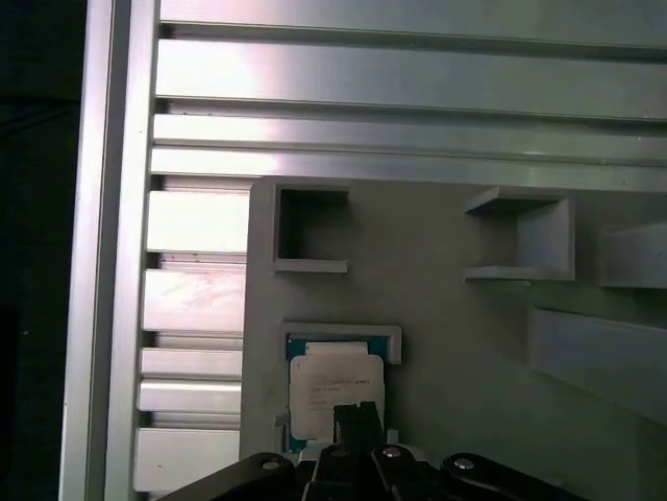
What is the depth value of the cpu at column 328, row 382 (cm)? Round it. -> 19 centimeters
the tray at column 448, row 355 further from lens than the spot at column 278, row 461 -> yes
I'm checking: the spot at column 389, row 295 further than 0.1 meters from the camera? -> yes
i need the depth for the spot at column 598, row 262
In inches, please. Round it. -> 8 inches
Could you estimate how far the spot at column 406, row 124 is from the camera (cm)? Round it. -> 22 centimeters
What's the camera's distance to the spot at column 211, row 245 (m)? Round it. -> 0.21 meters
